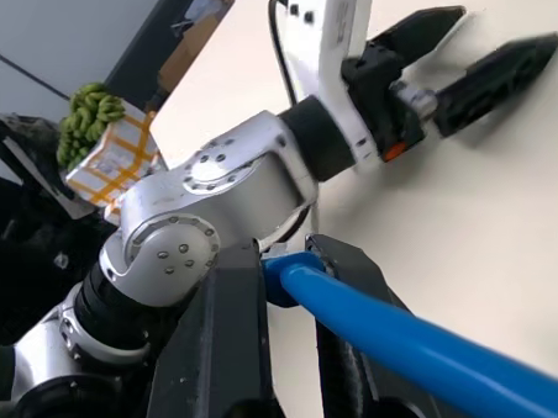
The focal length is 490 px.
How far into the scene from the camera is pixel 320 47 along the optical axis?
24.7 cm

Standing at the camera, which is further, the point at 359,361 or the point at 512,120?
the point at 512,120

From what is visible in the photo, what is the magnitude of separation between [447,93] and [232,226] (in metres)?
0.14

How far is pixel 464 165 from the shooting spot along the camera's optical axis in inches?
11.13

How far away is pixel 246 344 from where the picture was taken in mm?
64

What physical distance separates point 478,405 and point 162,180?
0.25m

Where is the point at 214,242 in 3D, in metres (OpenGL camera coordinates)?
(-0.036, -0.018, -0.265)

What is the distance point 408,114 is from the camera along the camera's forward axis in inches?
10.67

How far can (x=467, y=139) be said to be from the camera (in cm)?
28.9

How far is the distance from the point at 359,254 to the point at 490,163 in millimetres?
208

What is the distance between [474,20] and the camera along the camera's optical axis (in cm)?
33.1

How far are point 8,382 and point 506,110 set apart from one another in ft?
1.14

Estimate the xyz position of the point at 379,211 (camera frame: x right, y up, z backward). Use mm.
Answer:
(62, -2, -313)

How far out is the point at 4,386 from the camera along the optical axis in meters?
0.30

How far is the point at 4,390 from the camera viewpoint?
30.0 centimetres

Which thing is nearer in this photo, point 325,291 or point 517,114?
point 325,291
